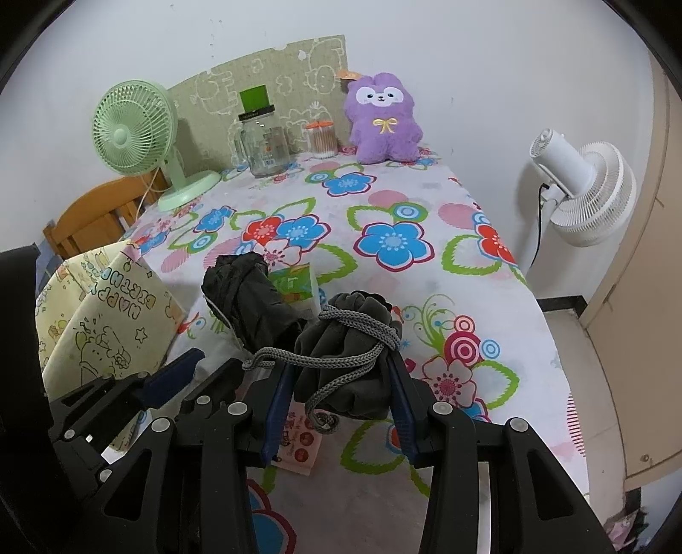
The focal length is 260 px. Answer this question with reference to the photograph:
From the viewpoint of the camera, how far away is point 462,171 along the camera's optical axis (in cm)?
56.9

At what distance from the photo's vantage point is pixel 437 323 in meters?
0.189

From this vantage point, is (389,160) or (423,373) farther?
(389,160)

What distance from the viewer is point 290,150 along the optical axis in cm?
56.6

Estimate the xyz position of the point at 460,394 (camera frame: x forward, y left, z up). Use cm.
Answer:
(14.8, -7.8, -6.6)

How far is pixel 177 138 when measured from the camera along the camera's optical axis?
518 mm

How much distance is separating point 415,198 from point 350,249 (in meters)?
0.139

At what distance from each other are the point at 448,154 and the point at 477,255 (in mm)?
449

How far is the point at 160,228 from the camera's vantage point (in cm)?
41.7

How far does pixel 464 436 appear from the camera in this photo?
0.202ft

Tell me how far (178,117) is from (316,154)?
403mm

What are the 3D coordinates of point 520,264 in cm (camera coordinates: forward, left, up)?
(75.8, -63.5, 9.5)

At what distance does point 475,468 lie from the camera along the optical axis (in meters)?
0.049

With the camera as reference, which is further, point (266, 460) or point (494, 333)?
point (494, 333)

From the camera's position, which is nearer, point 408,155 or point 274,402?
point 274,402

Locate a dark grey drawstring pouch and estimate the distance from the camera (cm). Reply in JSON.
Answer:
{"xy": [354, 341], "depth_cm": 11.2}

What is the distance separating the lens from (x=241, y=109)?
1.591 feet

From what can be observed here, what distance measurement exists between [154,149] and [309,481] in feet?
1.858
